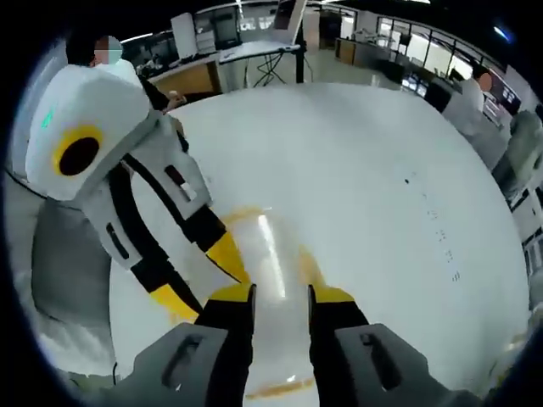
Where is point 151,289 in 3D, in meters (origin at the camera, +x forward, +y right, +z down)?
(0.092, -0.087, 0.057)

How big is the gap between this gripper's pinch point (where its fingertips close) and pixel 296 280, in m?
0.089

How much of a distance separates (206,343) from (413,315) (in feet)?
0.876

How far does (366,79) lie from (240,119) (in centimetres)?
394.1

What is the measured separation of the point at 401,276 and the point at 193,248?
0.302 meters

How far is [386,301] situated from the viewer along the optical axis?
0.182 m

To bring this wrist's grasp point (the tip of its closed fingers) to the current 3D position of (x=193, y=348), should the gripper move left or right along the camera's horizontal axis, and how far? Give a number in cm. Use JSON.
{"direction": "left", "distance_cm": 4.1}

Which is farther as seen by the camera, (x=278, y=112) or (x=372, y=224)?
(x=278, y=112)

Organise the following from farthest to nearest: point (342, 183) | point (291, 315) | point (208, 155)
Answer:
point (208, 155) > point (342, 183) > point (291, 315)

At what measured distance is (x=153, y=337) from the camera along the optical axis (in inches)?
6.18

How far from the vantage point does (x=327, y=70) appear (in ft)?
9.191

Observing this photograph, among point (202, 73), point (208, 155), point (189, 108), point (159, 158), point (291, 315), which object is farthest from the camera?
point (202, 73)

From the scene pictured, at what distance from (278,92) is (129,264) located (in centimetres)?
58.2

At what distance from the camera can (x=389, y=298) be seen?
183 millimetres

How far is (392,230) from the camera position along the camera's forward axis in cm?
23.5

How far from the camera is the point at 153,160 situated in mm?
82

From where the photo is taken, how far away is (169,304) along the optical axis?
0.098m

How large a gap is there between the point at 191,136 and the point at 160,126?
1.193 feet

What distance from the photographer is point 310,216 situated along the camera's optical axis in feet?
0.834

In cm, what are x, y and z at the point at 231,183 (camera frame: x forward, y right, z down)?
(29.0, -7.7, -3.8)

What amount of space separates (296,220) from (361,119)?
35.1 cm

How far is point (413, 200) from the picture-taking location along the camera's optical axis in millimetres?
262

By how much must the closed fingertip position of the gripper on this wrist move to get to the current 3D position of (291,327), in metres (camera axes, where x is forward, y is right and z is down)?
(0.049, 0.005, 0.087)

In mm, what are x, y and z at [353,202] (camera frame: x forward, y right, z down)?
(265, 118, -7)

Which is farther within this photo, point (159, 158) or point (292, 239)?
point (292, 239)

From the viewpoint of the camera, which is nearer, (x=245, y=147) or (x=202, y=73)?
(x=245, y=147)

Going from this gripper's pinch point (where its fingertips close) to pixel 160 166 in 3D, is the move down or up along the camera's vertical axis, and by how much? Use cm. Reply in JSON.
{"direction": "up", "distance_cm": 7.8}
